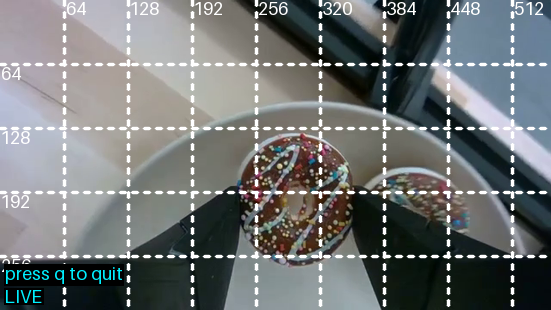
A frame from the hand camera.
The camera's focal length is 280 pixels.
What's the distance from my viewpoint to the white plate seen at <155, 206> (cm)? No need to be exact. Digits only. 12
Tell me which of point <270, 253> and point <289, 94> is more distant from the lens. point <289, 94>
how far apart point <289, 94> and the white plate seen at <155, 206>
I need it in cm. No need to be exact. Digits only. 8
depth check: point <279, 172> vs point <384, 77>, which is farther point <384, 77>
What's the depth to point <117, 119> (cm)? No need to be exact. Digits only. 13
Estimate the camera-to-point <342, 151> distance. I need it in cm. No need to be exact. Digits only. 12
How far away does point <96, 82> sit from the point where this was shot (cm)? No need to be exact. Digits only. 13
